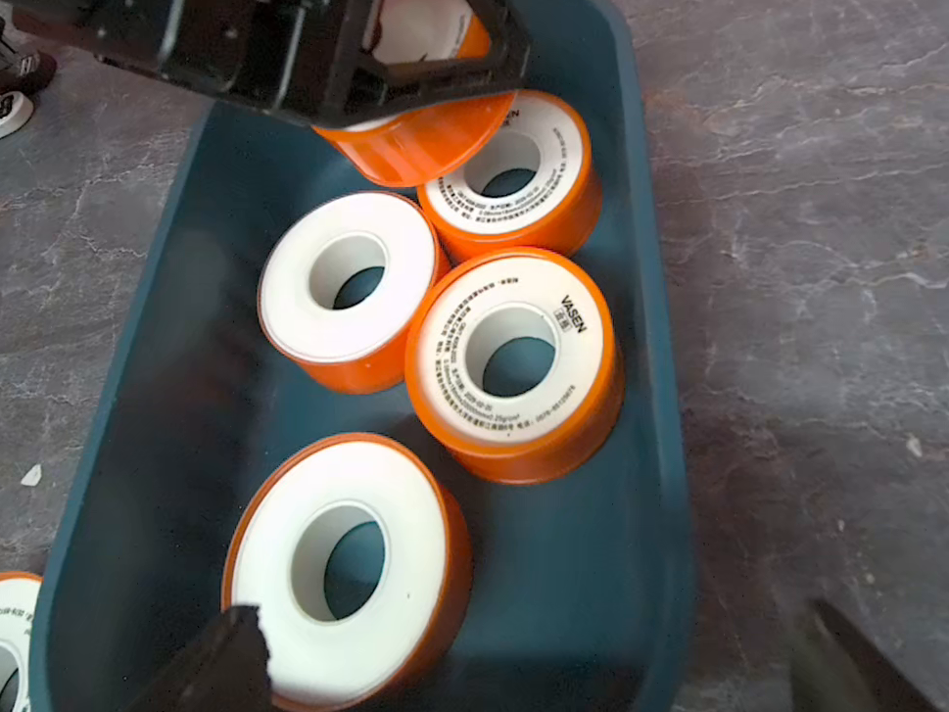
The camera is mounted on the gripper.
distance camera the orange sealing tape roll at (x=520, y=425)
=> It's roughly 20.2 centimetres from the lens.
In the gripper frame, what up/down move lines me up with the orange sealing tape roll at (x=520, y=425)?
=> Shift 4.2 centimetres down.
